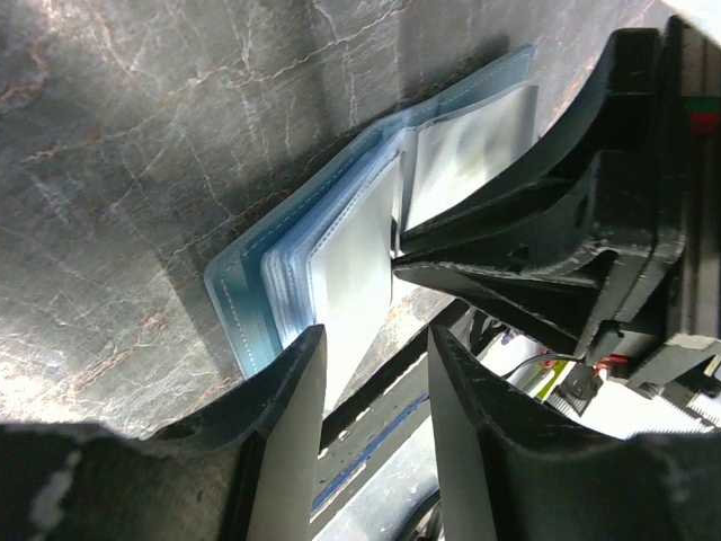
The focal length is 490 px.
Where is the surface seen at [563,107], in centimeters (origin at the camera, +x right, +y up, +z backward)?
(11.2, 9.0, -26.3)

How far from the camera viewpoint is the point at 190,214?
126 millimetres

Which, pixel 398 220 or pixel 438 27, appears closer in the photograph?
pixel 438 27

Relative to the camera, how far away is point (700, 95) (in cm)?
9.9

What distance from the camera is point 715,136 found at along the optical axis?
9.8 cm

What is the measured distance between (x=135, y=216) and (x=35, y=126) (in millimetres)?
29

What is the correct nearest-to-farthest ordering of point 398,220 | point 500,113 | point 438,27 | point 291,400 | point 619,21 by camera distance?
1. point 291,400
2. point 438,27
3. point 398,220
4. point 500,113
5. point 619,21

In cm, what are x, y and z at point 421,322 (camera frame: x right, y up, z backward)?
(3.7, -3.1, -28.9)

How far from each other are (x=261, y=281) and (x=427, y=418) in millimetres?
312

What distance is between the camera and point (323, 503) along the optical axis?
333 mm

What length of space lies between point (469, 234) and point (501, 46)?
0.079m

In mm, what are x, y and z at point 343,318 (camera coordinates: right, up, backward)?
(-6, -18, -181)

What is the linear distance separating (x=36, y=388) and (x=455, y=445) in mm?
103

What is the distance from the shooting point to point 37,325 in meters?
0.113

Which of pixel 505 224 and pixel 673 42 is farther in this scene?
pixel 505 224

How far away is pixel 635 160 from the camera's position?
0.098 m

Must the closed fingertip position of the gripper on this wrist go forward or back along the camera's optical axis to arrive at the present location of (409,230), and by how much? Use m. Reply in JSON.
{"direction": "forward", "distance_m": 0.044}

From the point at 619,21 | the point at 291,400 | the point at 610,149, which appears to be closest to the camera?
the point at 291,400

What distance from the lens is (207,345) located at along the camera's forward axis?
160 millimetres

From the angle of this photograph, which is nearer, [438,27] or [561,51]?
[438,27]

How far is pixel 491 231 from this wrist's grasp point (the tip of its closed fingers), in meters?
0.050

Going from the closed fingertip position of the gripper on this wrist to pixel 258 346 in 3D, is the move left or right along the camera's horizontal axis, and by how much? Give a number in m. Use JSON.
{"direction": "left", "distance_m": 0.040}

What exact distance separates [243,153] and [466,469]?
9.3 centimetres

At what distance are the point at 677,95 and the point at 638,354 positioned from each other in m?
0.079

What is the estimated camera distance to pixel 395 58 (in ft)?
0.487

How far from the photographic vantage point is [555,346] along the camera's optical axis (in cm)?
17.8

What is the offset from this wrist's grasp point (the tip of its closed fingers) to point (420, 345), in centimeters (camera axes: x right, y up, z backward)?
(3.4, -3.0, -16.7)
